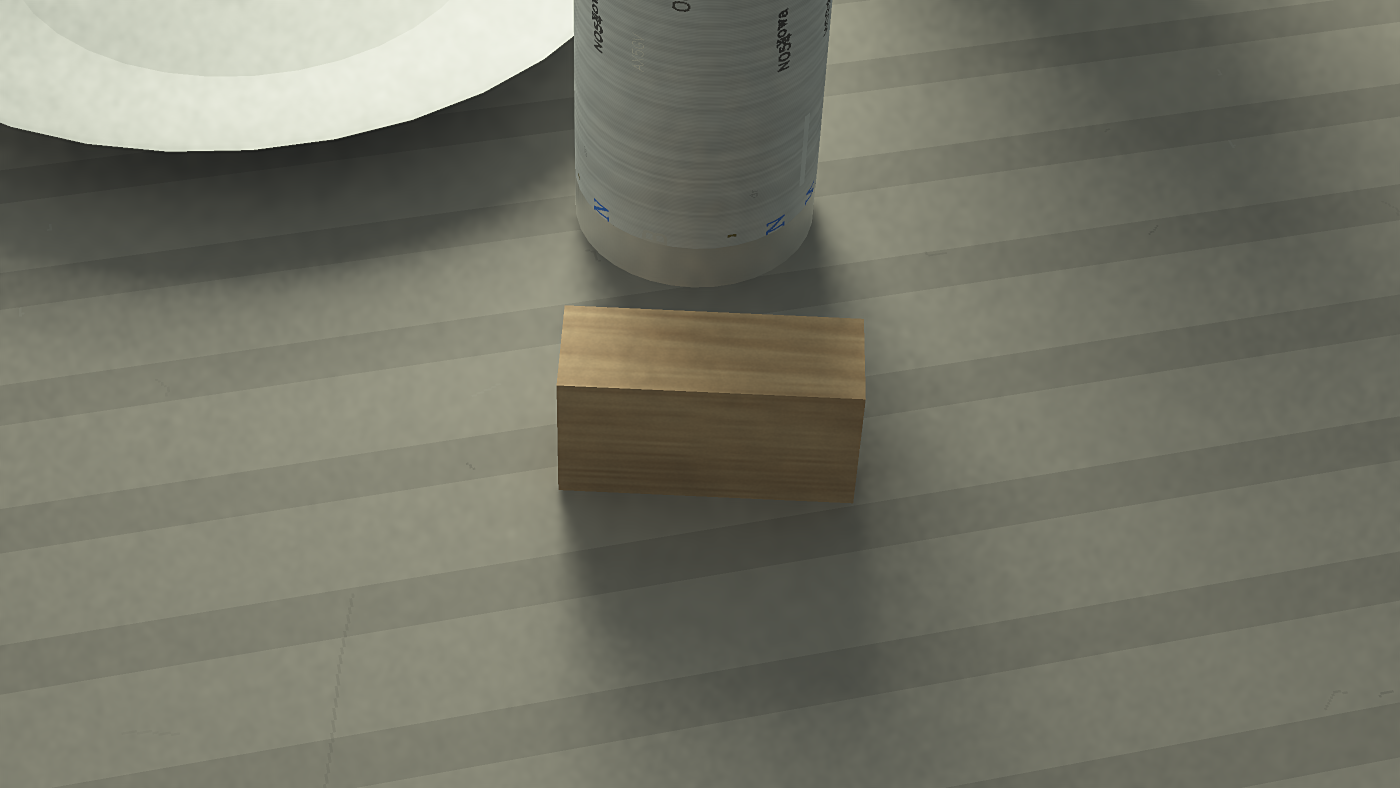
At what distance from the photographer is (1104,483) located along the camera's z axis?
62.1cm

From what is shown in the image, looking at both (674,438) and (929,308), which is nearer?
(674,438)

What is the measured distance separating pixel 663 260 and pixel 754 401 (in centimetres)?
8.8

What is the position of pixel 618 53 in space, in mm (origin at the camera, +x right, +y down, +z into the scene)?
(-21, -89, 616)

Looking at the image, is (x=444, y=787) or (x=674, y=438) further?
(x=674, y=438)

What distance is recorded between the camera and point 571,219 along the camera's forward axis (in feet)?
2.248

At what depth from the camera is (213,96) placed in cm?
70.5

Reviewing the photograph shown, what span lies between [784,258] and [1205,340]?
121 millimetres

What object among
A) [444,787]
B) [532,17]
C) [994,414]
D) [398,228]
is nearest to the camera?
[444,787]

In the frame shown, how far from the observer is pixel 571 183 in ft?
2.283

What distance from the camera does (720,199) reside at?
0.644 metres

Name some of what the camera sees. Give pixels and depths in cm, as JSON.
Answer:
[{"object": "block", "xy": [710, 404], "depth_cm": 58.8}]

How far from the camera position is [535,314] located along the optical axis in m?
0.658

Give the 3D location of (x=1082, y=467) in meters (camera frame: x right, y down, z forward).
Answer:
(0.101, 0.020, 0.624)

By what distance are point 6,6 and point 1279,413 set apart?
16.01 inches

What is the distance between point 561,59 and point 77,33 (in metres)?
0.150

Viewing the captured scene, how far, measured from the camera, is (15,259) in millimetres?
666

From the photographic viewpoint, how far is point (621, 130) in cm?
63.4
